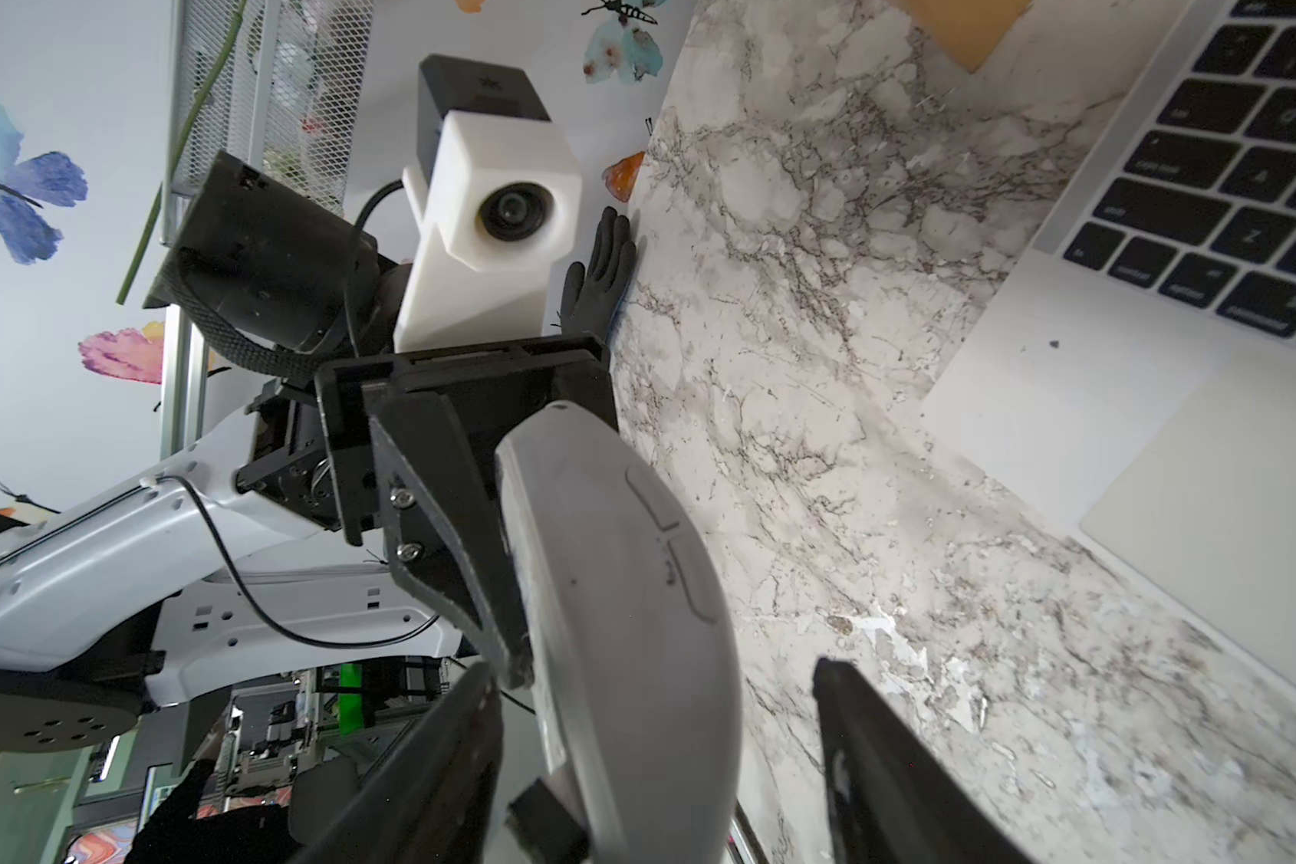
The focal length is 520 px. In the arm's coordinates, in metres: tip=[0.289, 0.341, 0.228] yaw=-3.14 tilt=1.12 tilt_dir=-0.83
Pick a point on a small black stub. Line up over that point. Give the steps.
Small black stub: at (544, 822)
Where the gripper would land: (673, 701)
Gap right in the image ≈ -0.005 m
Gap up in the image ≈ -0.014 m
Image right, in the arm's axes = (cos(yaw), sin(yaw)) = (cos(-3.14), sin(-3.14)) = (-1.000, -0.002)
Image up, in the arm's axes = (-sin(yaw), cos(yaw)) = (0.002, -1.000)
Move = gap right * image right + gap up * image up = -0.005 * (-1.000, -0.002) + (-0.014) * (0.002, -1.000) = (0.005, 0.014) m
New position = tip + move = (0.289, 0.341) + (0.005, 0.014) = (0.294, 0.355) m
Length of the move = sqrt(0.005^2 + 0.014^2) = 0.015 m
Lined up already (within 0.02 m)? 0.015 < 0.02, so yes
